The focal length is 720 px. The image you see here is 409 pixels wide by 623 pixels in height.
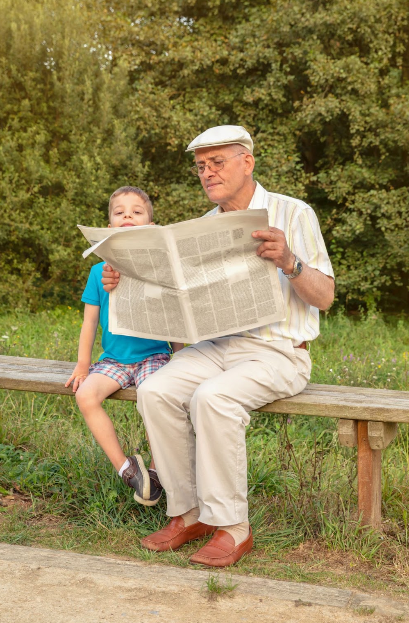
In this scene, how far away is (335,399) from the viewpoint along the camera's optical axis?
2957mm

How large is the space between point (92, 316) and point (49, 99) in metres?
7.37

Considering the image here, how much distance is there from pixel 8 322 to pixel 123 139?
3431 mm

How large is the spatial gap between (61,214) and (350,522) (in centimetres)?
739

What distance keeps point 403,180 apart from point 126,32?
16.6 feet

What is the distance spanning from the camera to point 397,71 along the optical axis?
11310mm

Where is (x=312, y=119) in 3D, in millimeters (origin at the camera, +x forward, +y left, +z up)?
(10654, -1610, 2845)

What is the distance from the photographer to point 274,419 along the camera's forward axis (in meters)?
5.02

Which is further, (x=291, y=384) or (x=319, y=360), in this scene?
(x=319, y=360)

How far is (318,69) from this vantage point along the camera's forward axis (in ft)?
32.6

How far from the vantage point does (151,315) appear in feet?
9.80

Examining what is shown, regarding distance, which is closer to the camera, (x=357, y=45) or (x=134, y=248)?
(x=134, y=248)

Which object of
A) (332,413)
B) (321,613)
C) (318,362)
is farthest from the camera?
(318,362)

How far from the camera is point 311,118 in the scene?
10.3 m

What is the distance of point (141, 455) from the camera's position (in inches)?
131

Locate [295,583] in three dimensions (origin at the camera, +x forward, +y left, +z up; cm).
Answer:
(267, -34, -102)

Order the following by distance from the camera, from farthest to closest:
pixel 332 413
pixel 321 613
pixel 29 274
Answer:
1. pixel 29 274
2. pixel 332 413
3. pixel 321 613

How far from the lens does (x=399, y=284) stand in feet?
37.6

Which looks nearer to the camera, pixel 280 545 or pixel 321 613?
pixel 321 613

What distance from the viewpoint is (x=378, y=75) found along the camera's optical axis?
10612 mm

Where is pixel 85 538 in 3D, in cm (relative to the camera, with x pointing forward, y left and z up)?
(308, 51, -98)

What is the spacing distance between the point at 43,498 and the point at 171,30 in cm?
891

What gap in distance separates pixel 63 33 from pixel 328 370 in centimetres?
683
